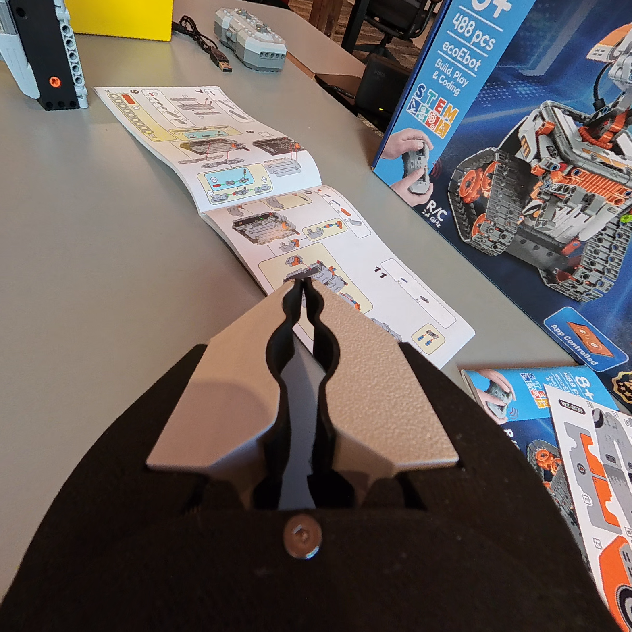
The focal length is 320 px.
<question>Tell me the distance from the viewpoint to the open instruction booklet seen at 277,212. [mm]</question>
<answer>In this image, the depth of the open instruction booklet seen at 277,212 is roughly 246 mm.</answer>
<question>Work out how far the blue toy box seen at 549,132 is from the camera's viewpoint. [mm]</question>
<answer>The range from the camera to the blue toy box seen at 549,132 is 224 mm.</answer>
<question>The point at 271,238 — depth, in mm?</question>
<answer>Seen from the camera, the point at 271,238 lies at a depth of 228 mm.</answer>
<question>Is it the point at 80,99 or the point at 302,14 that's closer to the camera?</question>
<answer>Measured from the camera, the closer of the point at 80,99 and the point at 302,14 is the point at 80,99.</answer>
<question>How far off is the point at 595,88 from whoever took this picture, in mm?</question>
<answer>The point at 595,88 appears at a camera distance of 199 mm.</answer>
